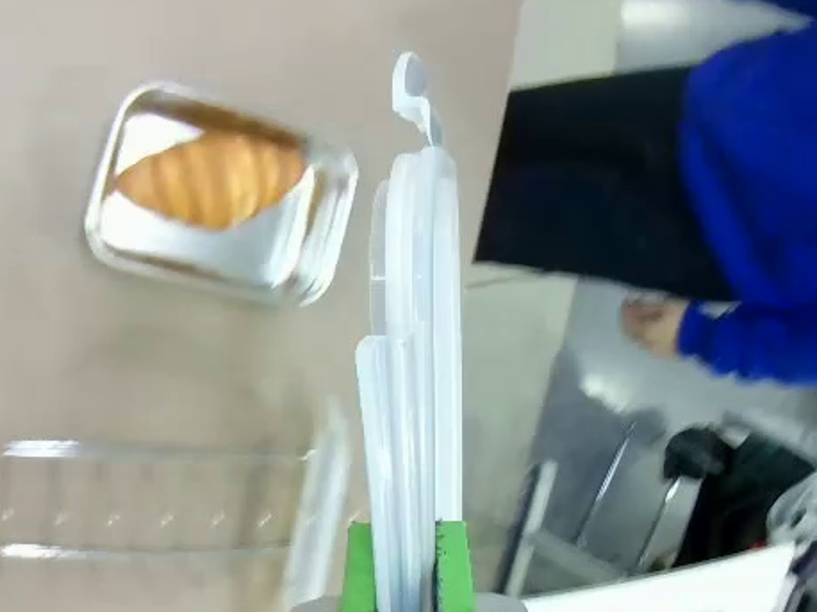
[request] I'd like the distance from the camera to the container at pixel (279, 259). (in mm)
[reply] From the viewpoint of this photo, the container at pixel (279, 259) is 500mm away.
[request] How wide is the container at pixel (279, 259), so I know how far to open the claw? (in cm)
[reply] The width of the container at pixel (279, 259) is 13.7cm.
